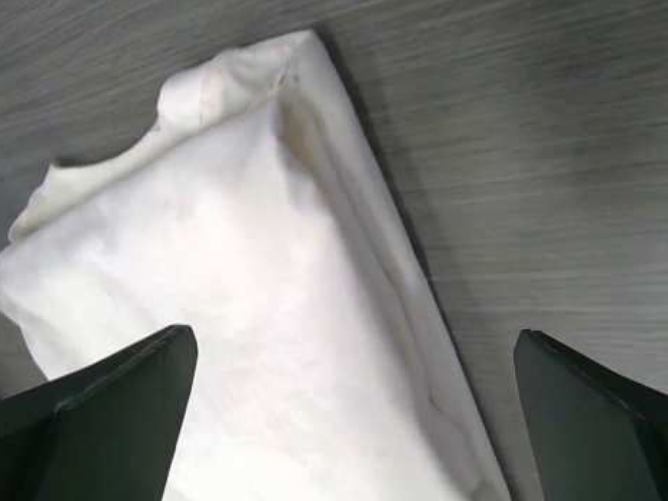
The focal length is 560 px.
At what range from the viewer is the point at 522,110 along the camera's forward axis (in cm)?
17.8

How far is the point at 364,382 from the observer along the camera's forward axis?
216mm

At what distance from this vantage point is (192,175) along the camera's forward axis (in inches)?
8.85

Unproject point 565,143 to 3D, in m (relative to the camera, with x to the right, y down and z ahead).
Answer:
(0.074, -0.034, 0.176)

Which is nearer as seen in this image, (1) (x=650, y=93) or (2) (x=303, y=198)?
(1) (x=650, y=93)

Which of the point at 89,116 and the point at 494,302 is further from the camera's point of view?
the point at 89,116

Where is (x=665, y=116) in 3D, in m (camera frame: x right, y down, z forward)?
(0.096, -0.039, 0.158)

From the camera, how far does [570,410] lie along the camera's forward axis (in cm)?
10.5

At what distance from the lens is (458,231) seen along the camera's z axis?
0.208m

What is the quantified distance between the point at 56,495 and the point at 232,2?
18.7 cm

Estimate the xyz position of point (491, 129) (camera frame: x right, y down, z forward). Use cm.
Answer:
(5.3, -4.0, 18.6)

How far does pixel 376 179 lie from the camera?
0.215 meters

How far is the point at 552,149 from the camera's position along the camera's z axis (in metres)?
0.178

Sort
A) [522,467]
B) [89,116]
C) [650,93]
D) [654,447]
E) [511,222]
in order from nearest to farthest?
[654,447] → [650,93] → [511,222] → [522,467] → [89,116]

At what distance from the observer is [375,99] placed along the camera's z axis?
8.01 inches

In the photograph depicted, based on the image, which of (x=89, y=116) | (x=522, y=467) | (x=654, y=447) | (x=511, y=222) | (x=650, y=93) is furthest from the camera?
(x=89, y=116)

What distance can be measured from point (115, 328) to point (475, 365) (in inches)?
7.29

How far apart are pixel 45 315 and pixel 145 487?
0.248 meters

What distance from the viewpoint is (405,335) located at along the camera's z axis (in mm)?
225

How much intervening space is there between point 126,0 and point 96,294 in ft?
0.460

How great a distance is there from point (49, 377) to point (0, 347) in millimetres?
144

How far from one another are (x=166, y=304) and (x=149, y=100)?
0.306 ft

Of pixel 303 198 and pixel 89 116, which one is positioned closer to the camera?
pixel 303 198
